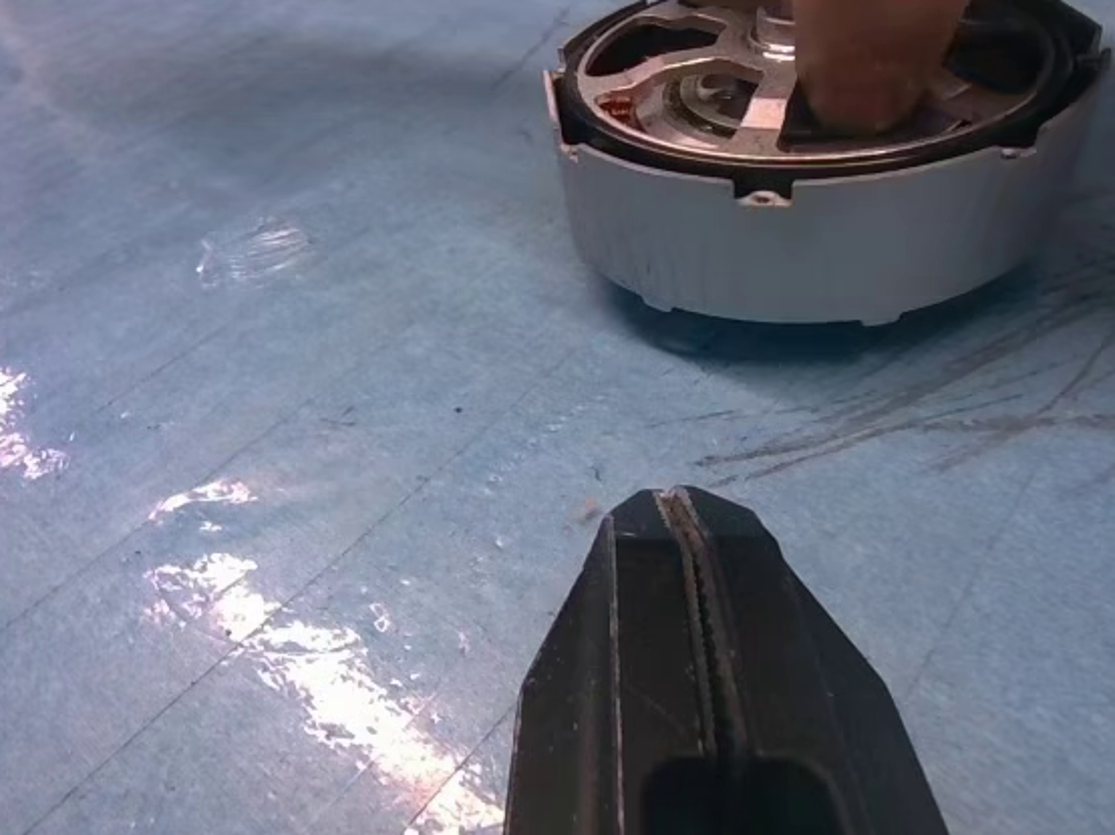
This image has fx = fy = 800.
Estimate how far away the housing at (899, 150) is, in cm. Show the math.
True span ≈ 9.5 cm
Edge pixels: (560, 175), (1084, 138)
Apparent span = √((1084 - 560)² + (175 - 138)²) = 525 px
Distance from the camera = focal length · true span / apparent span = 800 · 9.5 / 525 = 14.5 cm
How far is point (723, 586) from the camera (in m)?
0.074
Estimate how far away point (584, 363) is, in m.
0.166
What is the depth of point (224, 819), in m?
0.111
